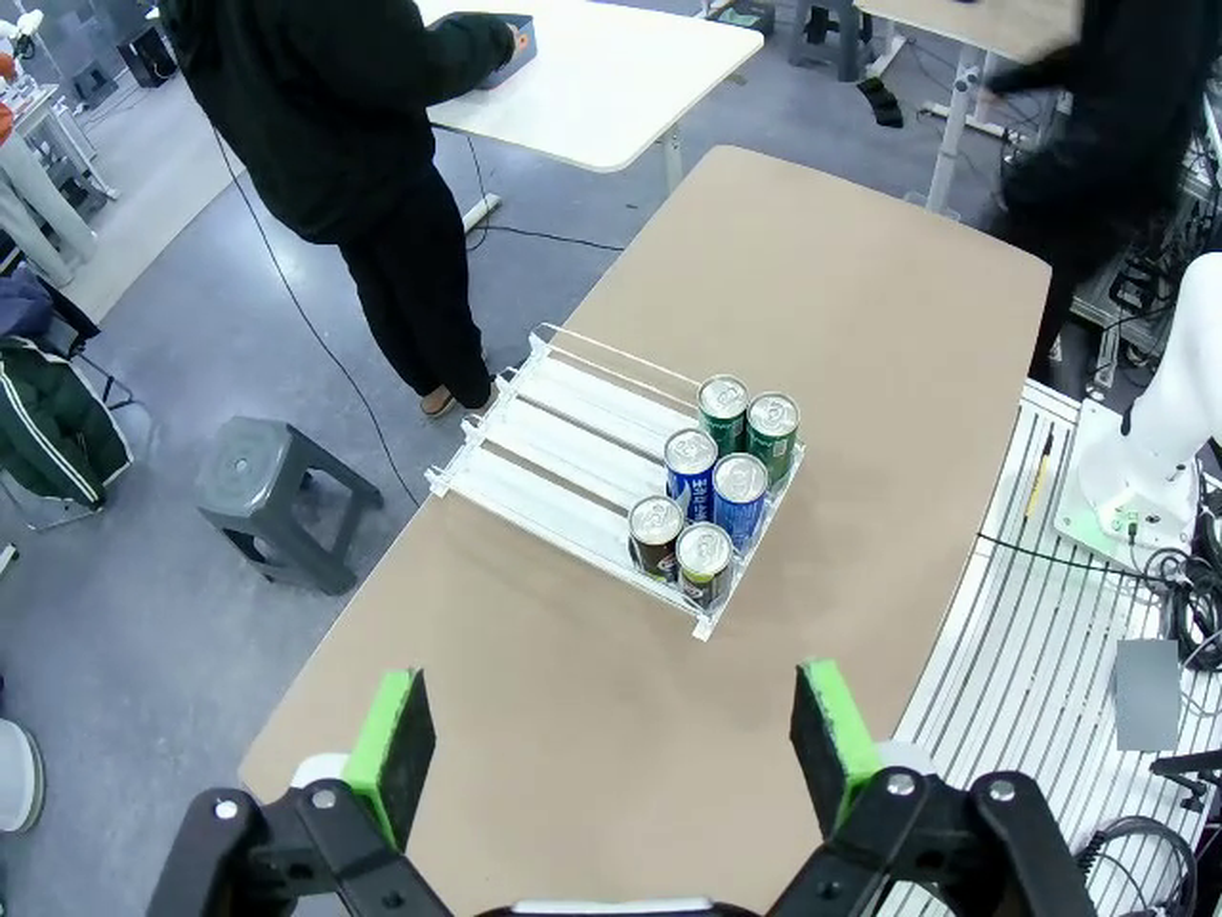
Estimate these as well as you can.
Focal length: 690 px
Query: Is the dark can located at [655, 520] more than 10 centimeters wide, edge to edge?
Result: no
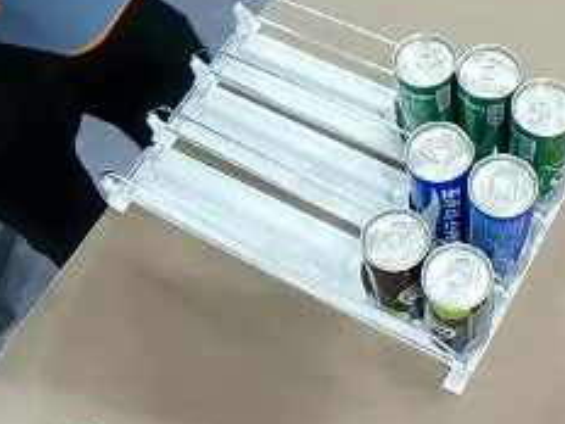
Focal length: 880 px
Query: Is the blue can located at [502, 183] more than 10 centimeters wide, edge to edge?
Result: no
